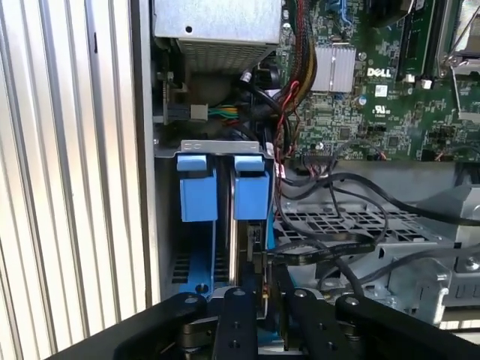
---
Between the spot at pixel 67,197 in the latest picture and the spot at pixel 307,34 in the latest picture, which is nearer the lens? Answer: The spot at pixel 307,34 in the latest picture, it seems.
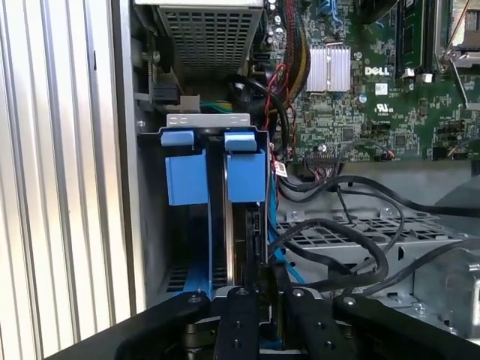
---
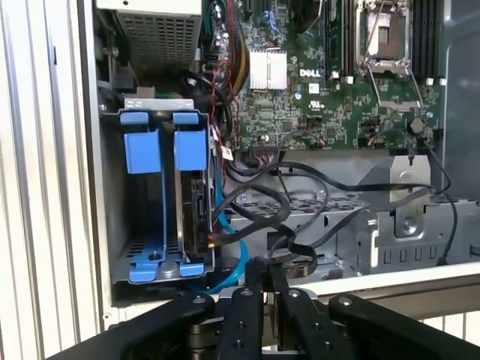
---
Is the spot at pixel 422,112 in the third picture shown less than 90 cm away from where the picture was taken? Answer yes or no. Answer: yes
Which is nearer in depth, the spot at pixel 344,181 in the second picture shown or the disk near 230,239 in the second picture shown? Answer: The disk near 230,239 in the second picture shown is closest.
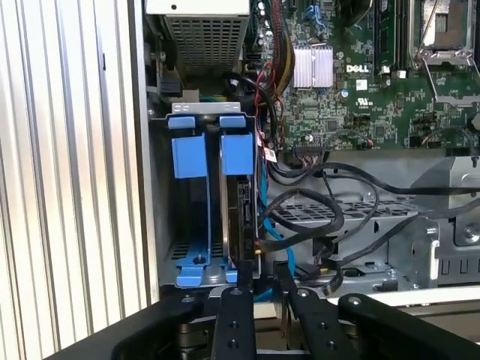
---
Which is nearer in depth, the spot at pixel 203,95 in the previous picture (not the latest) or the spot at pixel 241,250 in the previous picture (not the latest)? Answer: The spot at pixel 241,250 in the previous picture (not the latest) is closer to the camera.
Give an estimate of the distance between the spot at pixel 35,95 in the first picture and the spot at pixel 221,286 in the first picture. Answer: 25.5 cm or so.
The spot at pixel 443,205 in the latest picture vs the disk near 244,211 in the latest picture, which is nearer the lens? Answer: The disk near 244,211 in the latest picture sits closer.
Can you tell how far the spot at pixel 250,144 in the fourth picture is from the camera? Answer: 19.3 cm from the camera.
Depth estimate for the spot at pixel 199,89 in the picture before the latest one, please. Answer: It's about 28.4 cm away.
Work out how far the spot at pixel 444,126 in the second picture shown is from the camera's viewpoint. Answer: Roughly 31.3 cm from the viewpoint.
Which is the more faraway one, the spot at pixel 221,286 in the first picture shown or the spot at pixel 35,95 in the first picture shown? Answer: It's the spot at pixel 35,95 in the first picture shown.
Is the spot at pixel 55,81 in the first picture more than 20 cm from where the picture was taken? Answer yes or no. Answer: yes
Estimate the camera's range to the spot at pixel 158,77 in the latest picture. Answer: I'd say 19.9 cm.
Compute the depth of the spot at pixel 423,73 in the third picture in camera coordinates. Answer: The spot at pixel 423,73 in the third picture sits about 38.3 cm away.
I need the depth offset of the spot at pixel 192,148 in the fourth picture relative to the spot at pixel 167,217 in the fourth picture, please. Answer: My estimate is -6.0 cm.
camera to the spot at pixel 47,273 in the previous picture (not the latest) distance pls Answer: It's roughly 32.5 cm from the lens.
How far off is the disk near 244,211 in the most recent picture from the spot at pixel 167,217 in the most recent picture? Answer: Straight line: 8.4 cm.
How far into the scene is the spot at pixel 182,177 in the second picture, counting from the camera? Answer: 15.8 cm, roughly.
